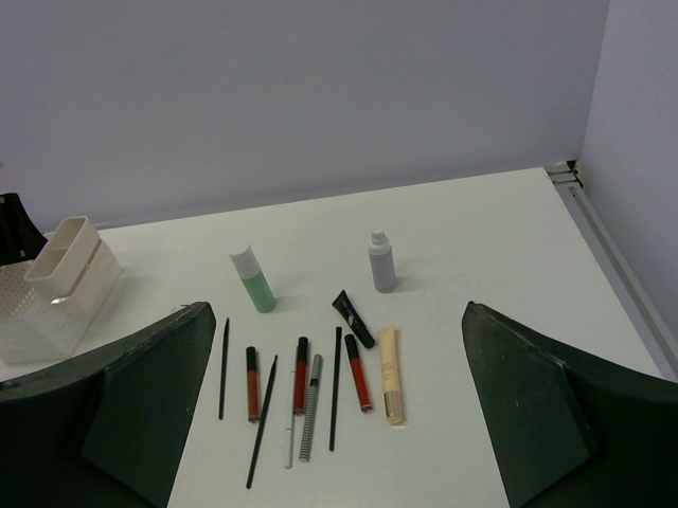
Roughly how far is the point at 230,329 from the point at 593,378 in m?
0.56

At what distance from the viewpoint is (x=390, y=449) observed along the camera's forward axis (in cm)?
42.3

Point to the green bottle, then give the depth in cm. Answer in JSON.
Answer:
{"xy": [255, 278], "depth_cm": 56.6}

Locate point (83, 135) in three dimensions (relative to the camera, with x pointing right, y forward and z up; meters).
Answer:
(-0.477, 0.782, 0.221)

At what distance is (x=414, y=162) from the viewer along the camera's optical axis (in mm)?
772

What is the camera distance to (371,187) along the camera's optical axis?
0.82 metres

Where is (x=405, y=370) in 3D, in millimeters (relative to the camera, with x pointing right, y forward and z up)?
(81, 485, -138)

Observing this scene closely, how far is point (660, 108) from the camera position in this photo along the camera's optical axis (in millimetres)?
482

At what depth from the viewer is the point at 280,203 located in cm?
86.4

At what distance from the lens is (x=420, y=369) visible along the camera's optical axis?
481mm

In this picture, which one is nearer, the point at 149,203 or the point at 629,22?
the point at 629,22

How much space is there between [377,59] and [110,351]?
64.9 cm

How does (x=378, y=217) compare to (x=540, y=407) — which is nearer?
(x=540, y=407)

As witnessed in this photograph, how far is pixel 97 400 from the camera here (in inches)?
3.14

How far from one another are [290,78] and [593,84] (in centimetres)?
47.8

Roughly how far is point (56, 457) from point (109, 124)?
2.723ft

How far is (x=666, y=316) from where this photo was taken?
49.4cm

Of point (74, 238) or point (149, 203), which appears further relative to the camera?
point (149, 203)
